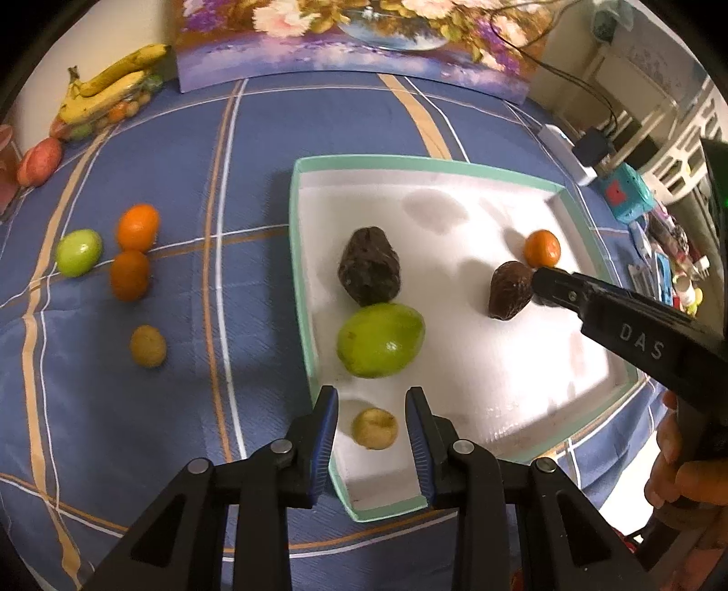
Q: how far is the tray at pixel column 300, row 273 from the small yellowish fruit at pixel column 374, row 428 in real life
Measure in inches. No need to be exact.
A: 4 inches
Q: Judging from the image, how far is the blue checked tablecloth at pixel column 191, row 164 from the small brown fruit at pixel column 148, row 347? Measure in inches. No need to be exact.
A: 7 inches
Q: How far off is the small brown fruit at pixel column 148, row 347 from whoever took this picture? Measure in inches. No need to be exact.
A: 5 inches
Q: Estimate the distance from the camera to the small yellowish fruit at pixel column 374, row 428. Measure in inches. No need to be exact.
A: 5 inches
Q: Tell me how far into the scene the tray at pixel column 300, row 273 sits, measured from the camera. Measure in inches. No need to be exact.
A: 6 inches
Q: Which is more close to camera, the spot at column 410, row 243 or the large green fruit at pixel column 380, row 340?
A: the large green fruit at pixel column 380, row 340
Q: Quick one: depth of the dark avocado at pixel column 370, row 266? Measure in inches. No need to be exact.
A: 6 inches
